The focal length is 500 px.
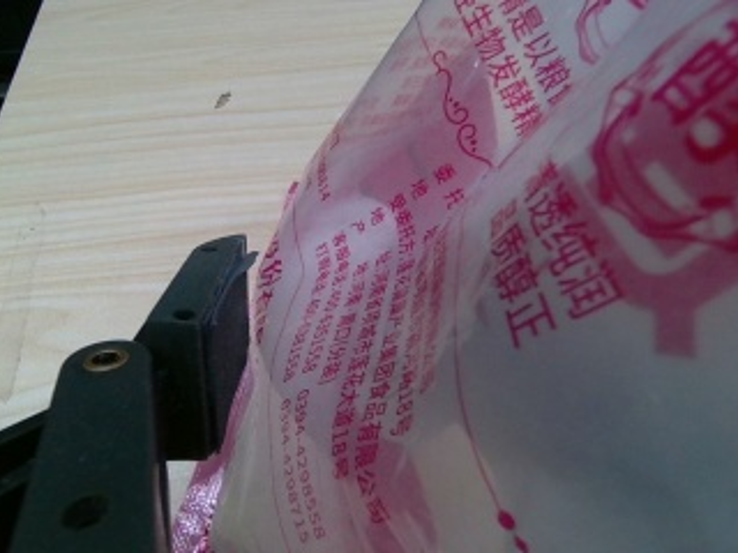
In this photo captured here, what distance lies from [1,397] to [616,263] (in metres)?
0.17

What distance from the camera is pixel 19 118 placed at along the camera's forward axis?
0.766 feet

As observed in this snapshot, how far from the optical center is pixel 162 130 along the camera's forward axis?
23.4 centimetres

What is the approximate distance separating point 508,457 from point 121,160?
0.713ft

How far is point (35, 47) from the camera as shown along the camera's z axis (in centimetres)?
27.5

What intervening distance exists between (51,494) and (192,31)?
0.31m

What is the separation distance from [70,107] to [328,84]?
0.13 m

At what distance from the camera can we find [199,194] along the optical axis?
20.9 cm

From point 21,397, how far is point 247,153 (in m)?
0.14

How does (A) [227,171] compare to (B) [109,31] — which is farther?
(B) [109,31]

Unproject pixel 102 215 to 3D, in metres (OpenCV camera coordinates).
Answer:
(-0.110, -0.025, 0.197)

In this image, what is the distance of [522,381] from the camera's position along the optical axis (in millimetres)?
58

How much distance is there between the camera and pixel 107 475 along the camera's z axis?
0.171 ft

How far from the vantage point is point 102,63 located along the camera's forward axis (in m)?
0.27

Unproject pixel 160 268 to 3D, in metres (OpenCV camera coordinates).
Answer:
(-0.079, -0.003, 0.183)

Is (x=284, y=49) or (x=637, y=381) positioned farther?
(x=284, y=49)

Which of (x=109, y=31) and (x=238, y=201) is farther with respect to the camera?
(x=109, y=31)

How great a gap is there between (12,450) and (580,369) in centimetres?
7.1

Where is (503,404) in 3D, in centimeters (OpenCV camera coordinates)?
(1.5, 1.5, 6.0)

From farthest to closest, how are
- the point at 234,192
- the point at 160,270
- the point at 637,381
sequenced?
the point at 234,192
the point at 160,270
the point at 637,381

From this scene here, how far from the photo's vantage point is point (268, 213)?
20.5 cm

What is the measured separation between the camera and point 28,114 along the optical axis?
0.23m

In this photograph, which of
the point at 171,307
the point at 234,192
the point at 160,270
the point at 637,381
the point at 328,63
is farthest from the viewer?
the point at 328,63
